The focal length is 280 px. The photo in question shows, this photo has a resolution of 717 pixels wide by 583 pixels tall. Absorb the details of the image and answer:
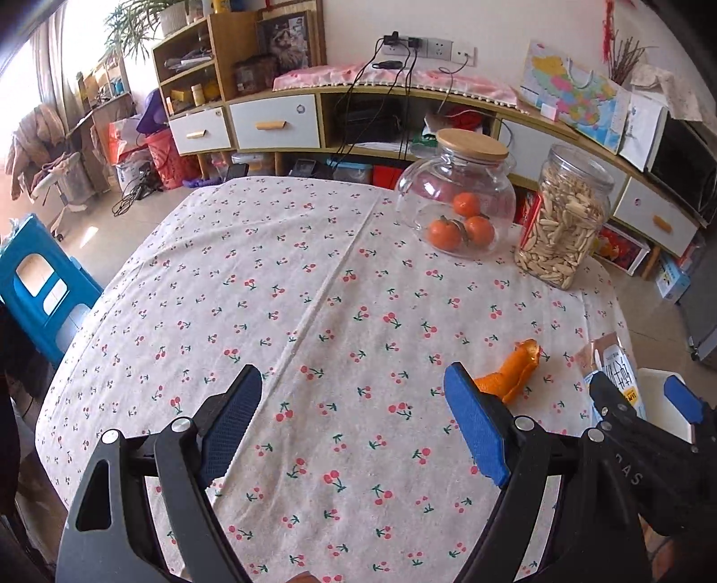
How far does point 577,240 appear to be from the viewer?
0.733ft

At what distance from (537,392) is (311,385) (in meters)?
0.203

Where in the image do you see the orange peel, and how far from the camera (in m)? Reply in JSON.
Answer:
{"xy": [511, 372], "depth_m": 0.190}

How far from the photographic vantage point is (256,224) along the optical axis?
35.0 cm

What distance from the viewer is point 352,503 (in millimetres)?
157

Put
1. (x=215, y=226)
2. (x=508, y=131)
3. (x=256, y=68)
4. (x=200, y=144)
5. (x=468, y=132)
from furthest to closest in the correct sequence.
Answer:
(x=200, y=144), (x=256, y=68), (x=508, y=131), (x=215, y=226), (x=468, y=132)

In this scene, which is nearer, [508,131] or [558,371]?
[558,371]

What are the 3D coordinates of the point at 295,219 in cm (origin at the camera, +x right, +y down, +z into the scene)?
(-7.6, -10.2, 34.8)

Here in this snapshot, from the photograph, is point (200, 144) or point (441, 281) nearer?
point (441, 281)

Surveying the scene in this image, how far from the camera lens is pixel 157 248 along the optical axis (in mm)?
350

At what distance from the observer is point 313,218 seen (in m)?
0.346

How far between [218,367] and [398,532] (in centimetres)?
20.5

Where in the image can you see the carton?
(614, 372)

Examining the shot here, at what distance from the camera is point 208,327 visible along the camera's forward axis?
0.254 meters

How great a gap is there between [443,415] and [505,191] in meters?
0.242

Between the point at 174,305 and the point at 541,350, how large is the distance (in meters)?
0.399

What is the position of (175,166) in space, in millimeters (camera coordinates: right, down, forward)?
(-928, -679, 1102)

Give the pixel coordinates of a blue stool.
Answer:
(41,287)

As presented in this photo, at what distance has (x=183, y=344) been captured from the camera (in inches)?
9.49

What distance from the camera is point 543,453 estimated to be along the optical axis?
2.15 inches
